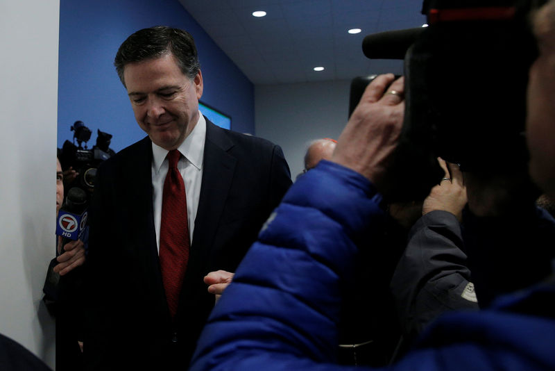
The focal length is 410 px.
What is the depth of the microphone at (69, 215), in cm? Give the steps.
Opposite edges: (74, 187), (67, 242)
True span across the view ≈ 15.7 cm
Apparent span = √((74 - 67)² + (242 - 187)²) = 55 px
Distance from the camera = focal length × true span / apparent span = 410 × 15.7 / 55 = 117.0 cm
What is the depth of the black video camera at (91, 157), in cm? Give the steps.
Opposite edges: (86, 125), (86, 193)
True span across the view ≈ 30.8 cm
Apparent span = 193 - 125 = 68 px
Distance from the camera = focal length × true span / apparent span = 410 × 30.8 / 68 = 185.7 cm
